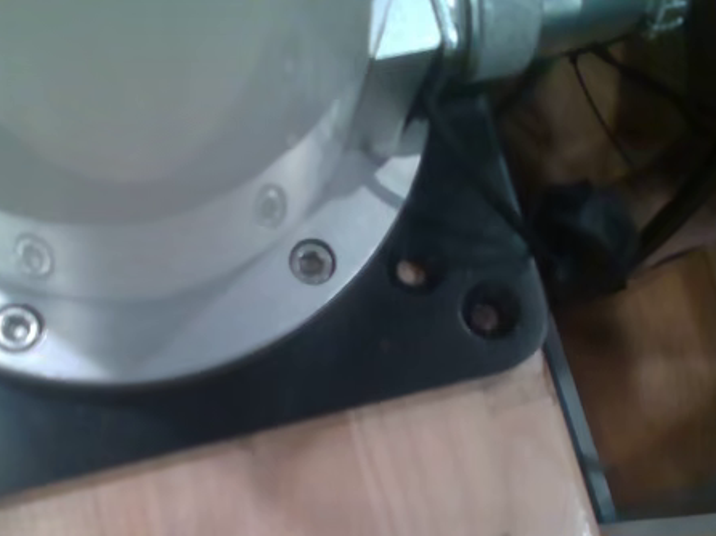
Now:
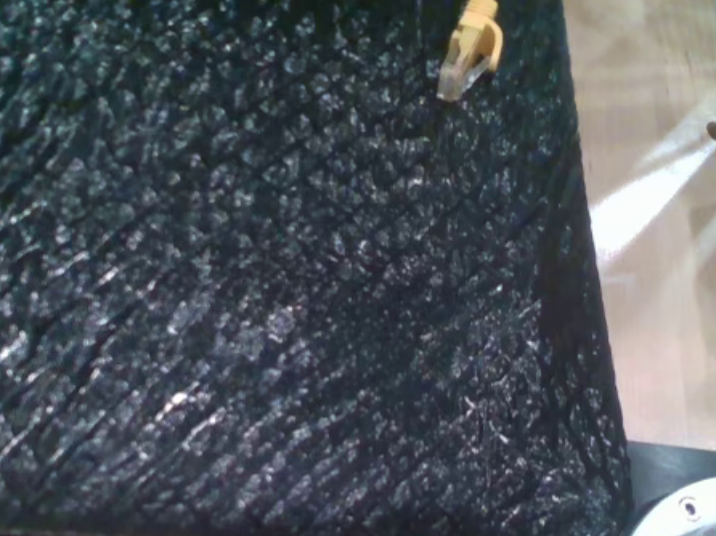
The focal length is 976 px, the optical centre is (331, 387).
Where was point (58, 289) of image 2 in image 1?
out of view
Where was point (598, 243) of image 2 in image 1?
out of view
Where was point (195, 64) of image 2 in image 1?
out of view
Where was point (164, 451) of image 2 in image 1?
out of view
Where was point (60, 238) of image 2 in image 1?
out of view
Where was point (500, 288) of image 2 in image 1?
out of view
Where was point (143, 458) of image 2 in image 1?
out of view
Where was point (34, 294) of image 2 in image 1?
out of view
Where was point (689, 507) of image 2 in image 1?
out of view
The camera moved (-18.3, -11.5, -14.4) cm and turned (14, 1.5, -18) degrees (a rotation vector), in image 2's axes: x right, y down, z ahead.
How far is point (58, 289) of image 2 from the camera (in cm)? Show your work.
In image 1: out of view, so can't triangulate
Depth ≈ 23.4 cm
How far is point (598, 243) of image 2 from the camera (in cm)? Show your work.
In image 1: out of view, so can't triangulate
Depth ≈ 39.7 cm
